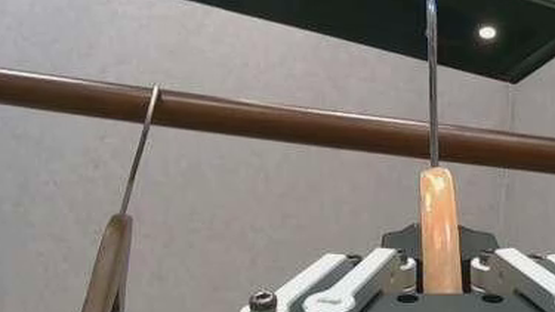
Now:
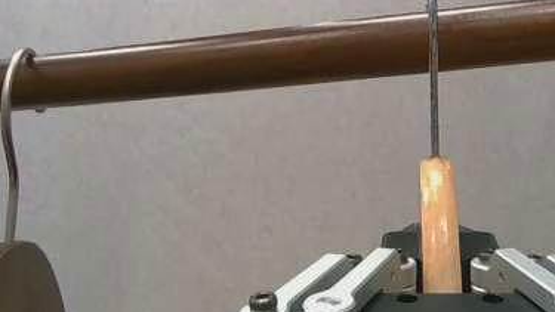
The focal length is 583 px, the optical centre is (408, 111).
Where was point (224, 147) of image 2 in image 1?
[136, 187]
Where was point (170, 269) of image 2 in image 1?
[44, 301]
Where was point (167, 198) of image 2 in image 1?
[63, 227]
